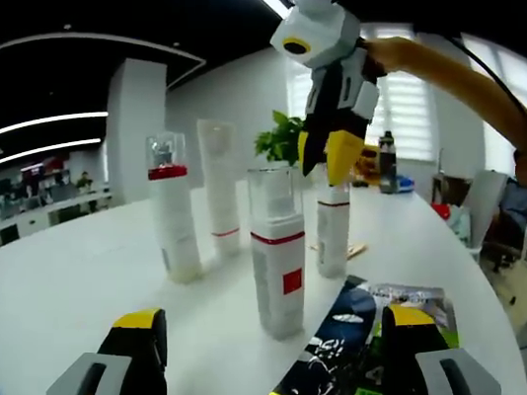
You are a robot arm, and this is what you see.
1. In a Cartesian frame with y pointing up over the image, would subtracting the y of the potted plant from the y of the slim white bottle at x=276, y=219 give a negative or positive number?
negative
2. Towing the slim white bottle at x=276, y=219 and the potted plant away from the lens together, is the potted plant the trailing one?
no
